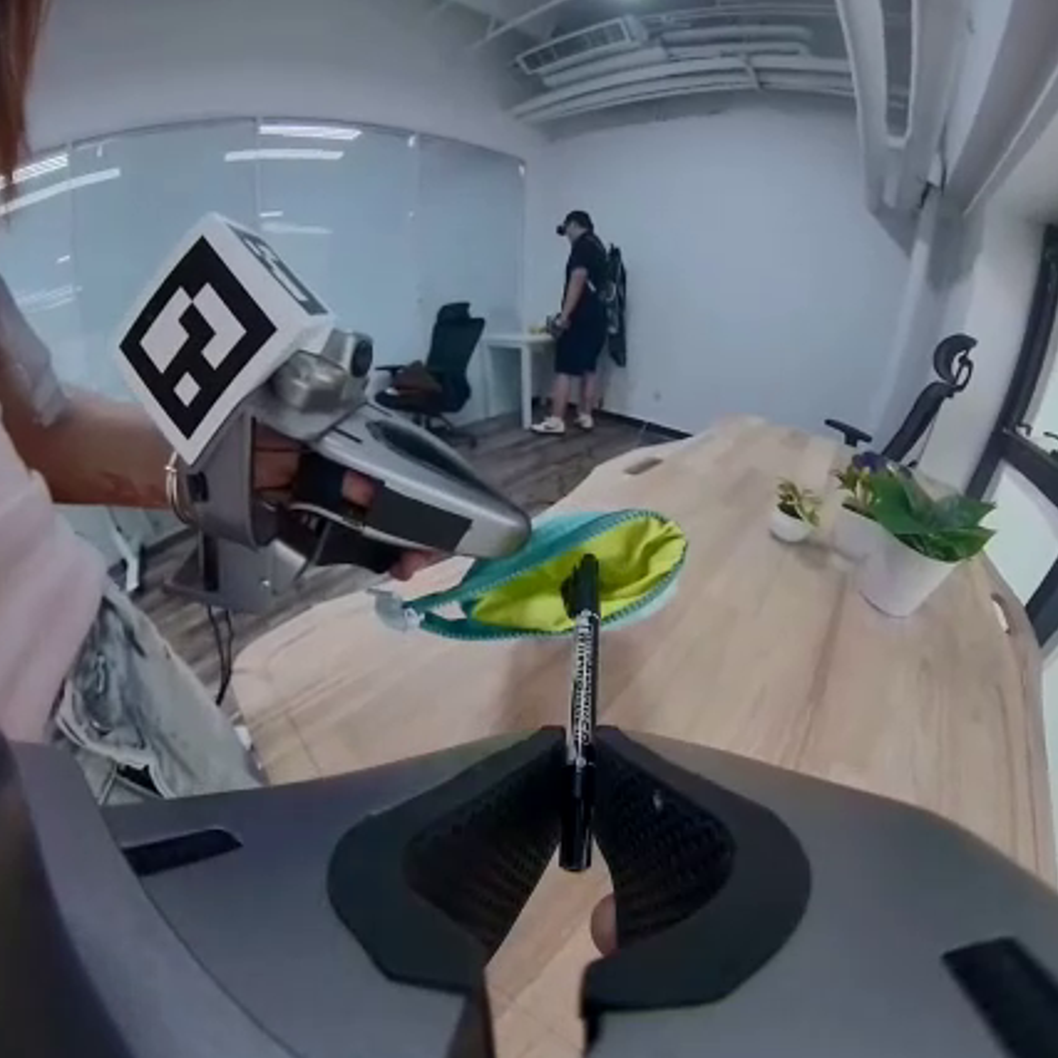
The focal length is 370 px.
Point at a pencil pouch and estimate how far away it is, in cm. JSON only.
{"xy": [507, 597], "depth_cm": 19.3}
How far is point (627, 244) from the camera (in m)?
2.514
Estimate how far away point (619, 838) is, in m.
0.084
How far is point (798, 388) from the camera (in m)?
2.281
